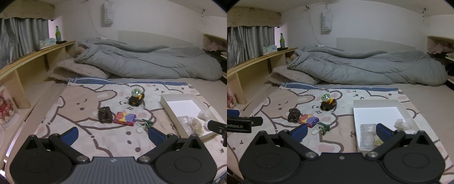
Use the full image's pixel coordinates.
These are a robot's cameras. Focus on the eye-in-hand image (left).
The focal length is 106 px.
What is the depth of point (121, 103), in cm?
58.4
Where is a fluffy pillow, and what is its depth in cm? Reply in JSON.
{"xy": [79, 70], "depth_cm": 73.6}
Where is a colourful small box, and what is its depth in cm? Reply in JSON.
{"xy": [125, 118], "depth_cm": 46.0}
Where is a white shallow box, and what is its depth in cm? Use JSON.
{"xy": [167, 107], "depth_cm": 48.4}
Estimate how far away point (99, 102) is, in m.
0.594
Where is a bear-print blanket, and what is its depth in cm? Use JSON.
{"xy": [85, 104], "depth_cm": 56.1}
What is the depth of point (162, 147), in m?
0.072
